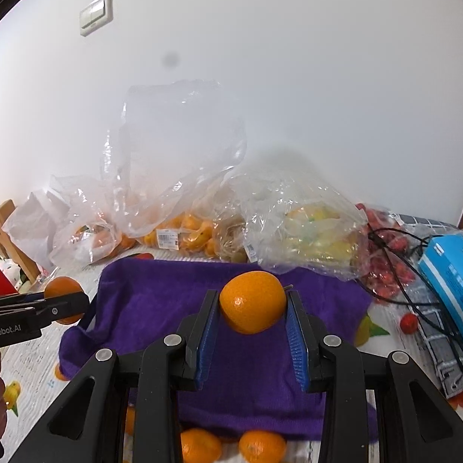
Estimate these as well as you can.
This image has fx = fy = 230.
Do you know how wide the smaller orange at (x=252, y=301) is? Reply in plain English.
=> About 3.2 cm, judging by the image.
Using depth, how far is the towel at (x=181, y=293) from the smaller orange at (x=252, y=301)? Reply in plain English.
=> About 24.6 cm apart.
